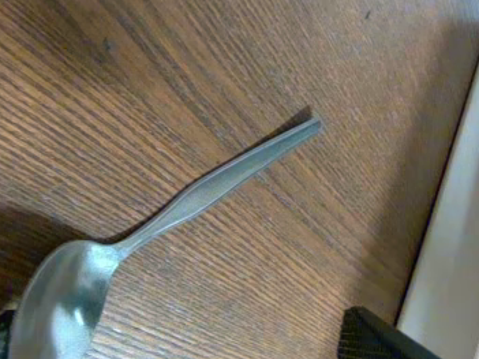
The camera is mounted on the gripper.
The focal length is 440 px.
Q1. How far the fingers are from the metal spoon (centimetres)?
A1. The gap from the gripper tips to the metal spoon is around 2.7 centimeters.

